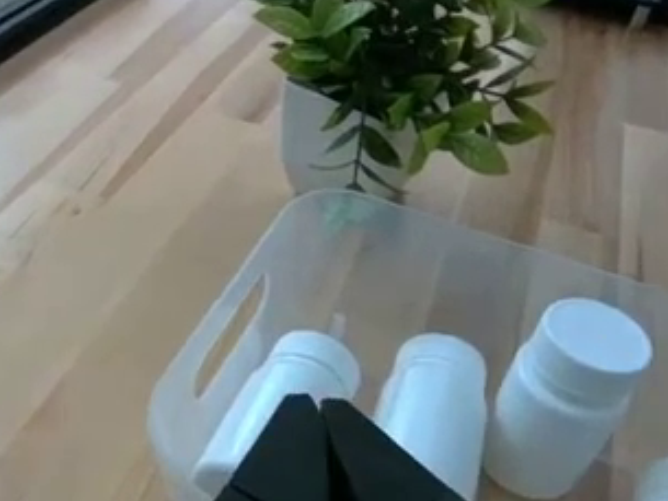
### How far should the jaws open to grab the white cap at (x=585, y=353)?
about 3.5 cm

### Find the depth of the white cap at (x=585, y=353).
about 23.3 cm

